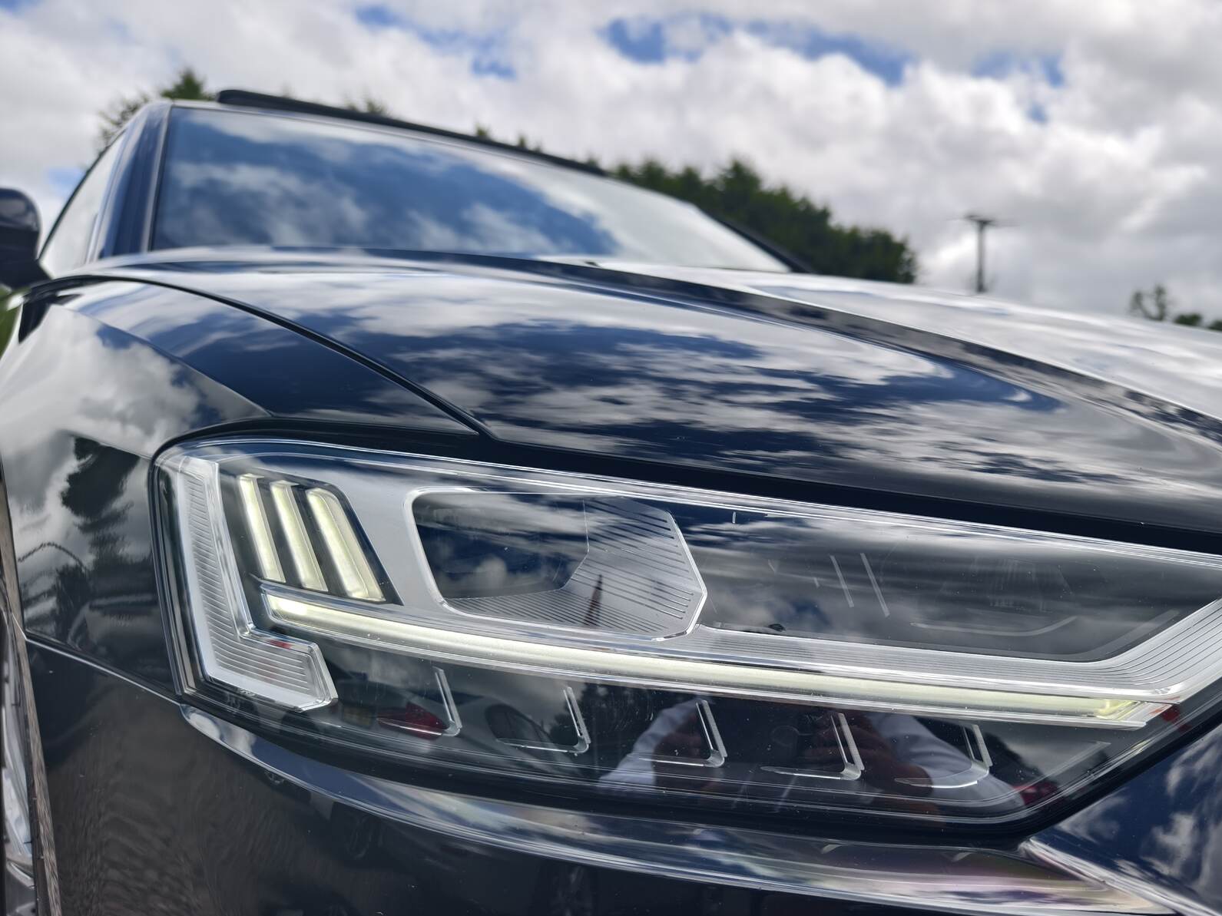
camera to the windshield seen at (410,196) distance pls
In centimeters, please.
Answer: 280.2 centimeters, roughly.
